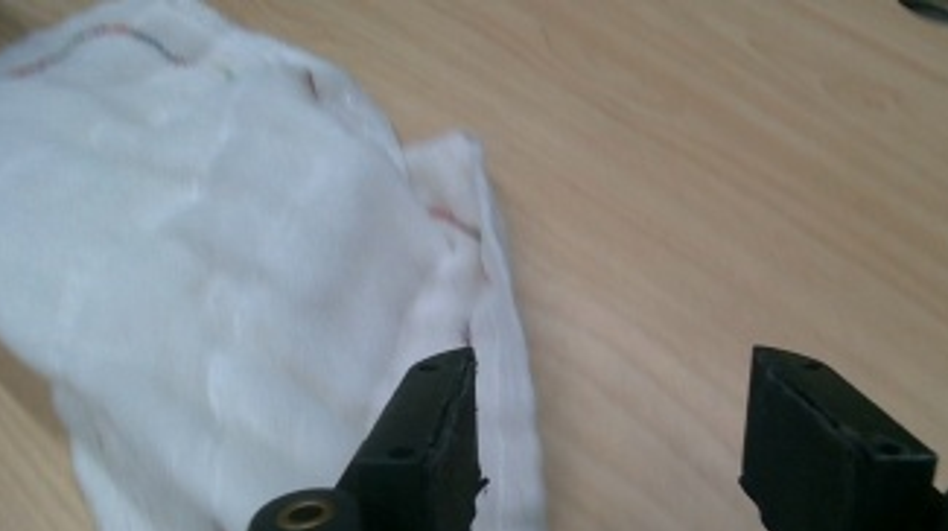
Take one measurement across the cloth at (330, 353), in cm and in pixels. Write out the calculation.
True span ≈ 13.2 cm
Edges: (58, 406), (513, 318)
Span in the image = √((513 − 58)² + (406 − 318)²) = 463 px
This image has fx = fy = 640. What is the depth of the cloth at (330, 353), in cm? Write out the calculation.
Distance from the camera = focal length × true span ÷ span in the image = 640 × 13.2 ÷ 463 = 18.2 cm
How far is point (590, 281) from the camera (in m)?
0.213
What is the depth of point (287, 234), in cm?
19.8
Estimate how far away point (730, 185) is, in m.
0.239
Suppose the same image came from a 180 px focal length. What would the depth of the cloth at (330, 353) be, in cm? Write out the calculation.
Distance from the camera = focal length × true span ÷ span in the image = 180 × 13.2 ÷ 463 = 5.1 cm
